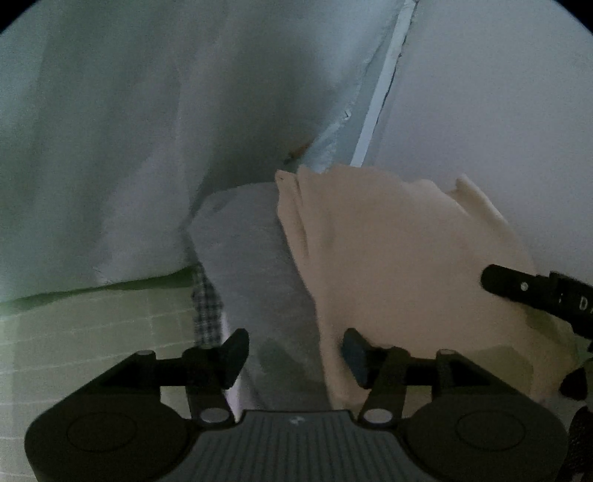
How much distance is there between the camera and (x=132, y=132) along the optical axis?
22.5cm

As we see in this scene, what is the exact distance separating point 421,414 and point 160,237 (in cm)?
31.8

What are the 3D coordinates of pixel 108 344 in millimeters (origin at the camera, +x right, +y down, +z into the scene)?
(-264, 115, 311)

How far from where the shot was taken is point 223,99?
0.816ft

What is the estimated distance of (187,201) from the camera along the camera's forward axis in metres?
0.29

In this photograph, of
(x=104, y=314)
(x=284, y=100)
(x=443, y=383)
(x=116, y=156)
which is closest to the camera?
(x=443, y=383)

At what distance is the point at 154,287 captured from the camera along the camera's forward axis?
0.40 metres

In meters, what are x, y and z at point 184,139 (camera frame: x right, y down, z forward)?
(-0.118, -0.133, 0.256)

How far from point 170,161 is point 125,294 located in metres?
0.24

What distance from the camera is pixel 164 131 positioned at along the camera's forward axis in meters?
0.24

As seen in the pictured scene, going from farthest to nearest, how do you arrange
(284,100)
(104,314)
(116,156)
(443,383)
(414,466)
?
1. (104,314)
2. (284,100)
3. (116,156)
4. (443,383)
5. (414,466)

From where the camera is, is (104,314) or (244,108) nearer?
(244,108)

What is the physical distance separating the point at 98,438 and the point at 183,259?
31.1 centimetres

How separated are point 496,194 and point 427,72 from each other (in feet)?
0.63

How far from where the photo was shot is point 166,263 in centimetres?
32.8

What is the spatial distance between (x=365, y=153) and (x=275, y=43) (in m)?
0.24

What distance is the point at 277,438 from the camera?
0.166ft

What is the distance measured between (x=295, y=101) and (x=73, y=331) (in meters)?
0.45

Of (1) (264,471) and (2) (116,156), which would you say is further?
(2) (116,156)

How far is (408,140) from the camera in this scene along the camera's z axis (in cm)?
34.2

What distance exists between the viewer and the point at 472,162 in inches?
10.21

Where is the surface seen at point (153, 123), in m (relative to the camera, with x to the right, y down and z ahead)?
(-0.146, -0.144, 0.230)
